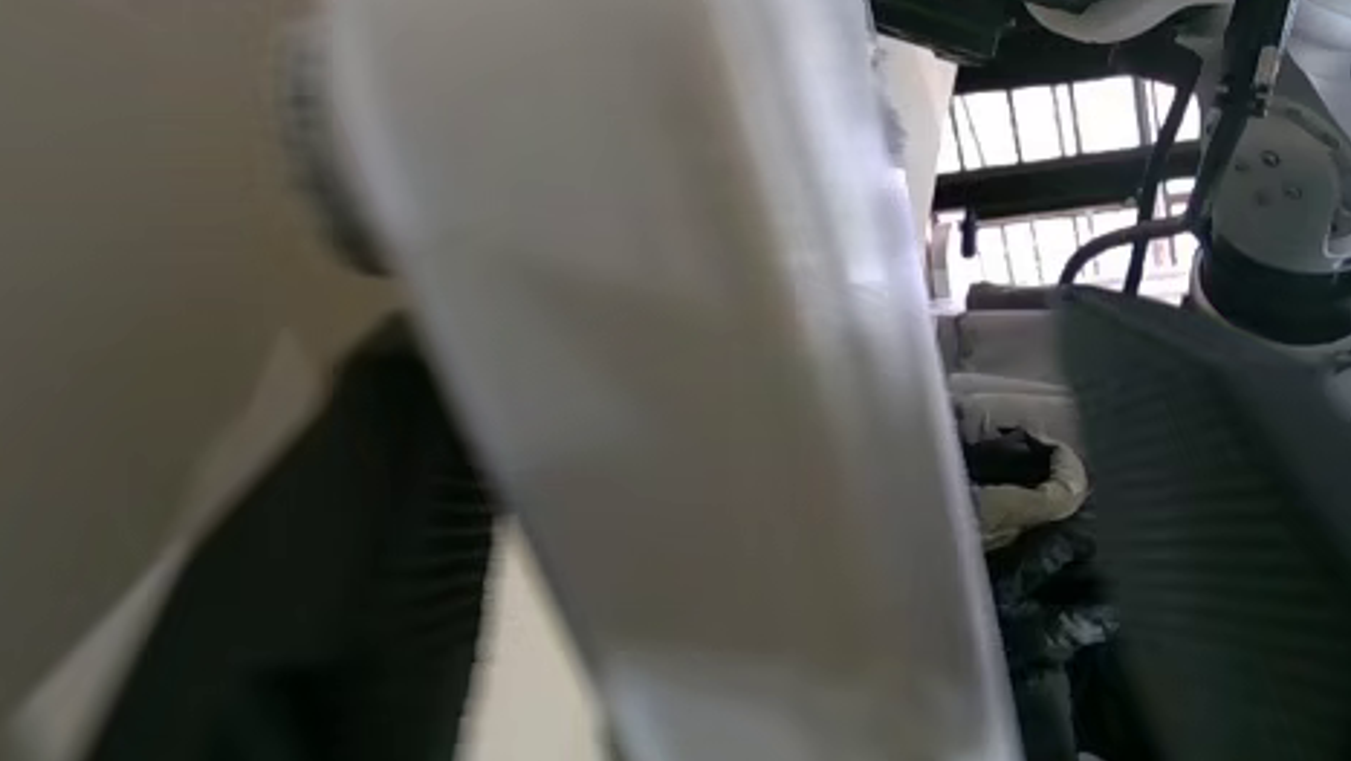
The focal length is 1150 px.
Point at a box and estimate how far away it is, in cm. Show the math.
Position in the image: (675, 348)
Endpoints: (461, 423), (928, 314)
Span in pixels = √((928 - 461)² + (423 - 314)²) = 480 px
True span ≈ 3.1 cm
Distance from the camera = focal length × true span / span in pixels = 1150 × 3.1 / 480 = 7.4 cm
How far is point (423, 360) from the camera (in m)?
0.079
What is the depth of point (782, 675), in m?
0.077
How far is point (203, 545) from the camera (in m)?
0.068
